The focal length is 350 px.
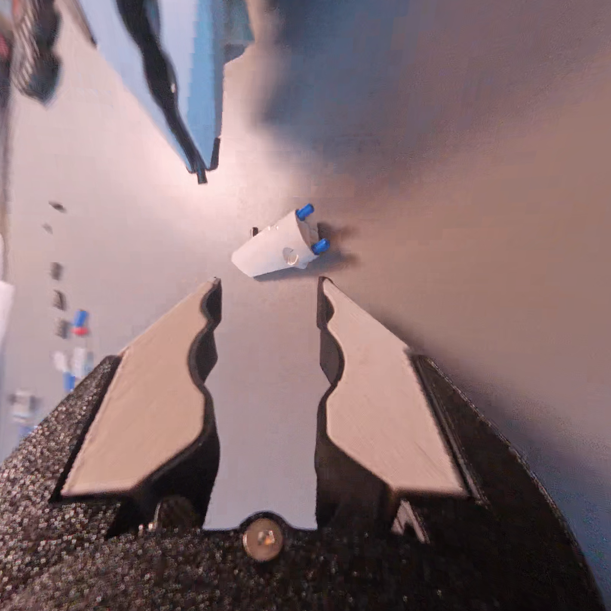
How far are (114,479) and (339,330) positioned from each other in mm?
70

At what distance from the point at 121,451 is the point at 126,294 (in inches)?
8.69

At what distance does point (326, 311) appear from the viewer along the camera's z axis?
12.8 cm

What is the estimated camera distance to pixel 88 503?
0.056 meters

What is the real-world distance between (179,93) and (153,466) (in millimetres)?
150

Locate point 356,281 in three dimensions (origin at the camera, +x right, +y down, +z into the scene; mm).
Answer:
(23, -11, 166)

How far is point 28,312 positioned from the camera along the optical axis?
33.9 centimetres

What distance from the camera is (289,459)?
0.171m

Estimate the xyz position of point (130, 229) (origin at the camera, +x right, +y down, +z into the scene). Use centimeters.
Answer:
(-13.9, -5.9, 26.3)

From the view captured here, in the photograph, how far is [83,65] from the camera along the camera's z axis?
334 millimetres

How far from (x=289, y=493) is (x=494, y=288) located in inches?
5.17

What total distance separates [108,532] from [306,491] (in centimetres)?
12.8

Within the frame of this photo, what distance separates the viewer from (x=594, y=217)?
0.127m

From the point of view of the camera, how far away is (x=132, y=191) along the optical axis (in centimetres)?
26.7

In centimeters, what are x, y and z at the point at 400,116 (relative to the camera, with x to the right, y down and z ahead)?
(4.2, -8.4, 16.5)

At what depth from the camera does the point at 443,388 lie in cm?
8.8

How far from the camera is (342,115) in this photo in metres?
0.180
